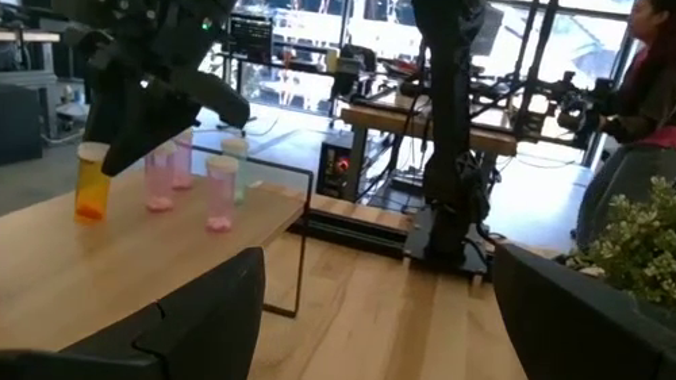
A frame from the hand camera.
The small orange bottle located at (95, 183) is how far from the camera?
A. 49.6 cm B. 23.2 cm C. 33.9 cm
C
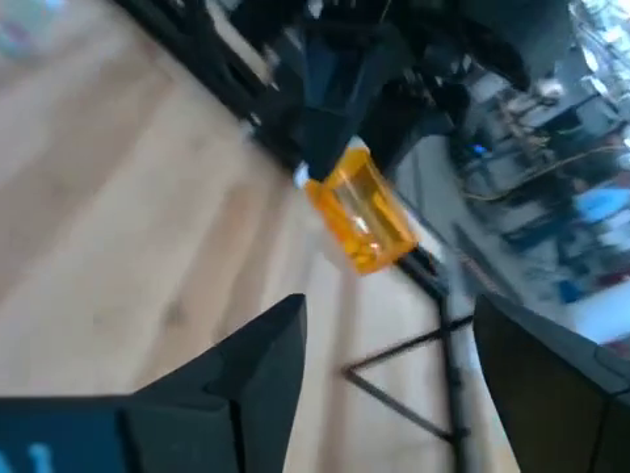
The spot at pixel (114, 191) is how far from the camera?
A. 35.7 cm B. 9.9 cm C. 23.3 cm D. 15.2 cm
A
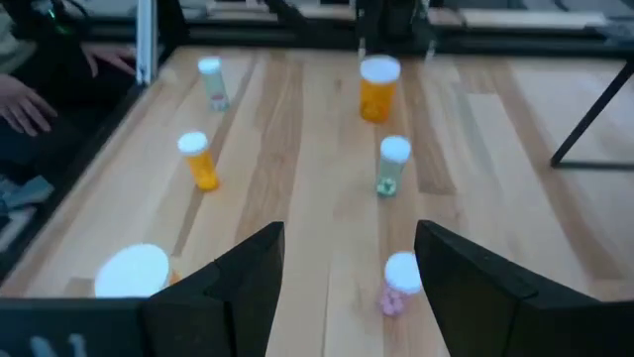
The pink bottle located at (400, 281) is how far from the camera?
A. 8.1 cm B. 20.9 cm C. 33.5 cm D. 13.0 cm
B
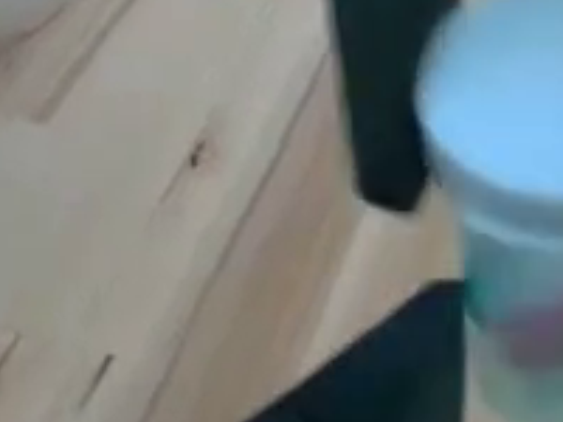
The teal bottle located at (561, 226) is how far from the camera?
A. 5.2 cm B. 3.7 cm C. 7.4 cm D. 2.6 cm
C
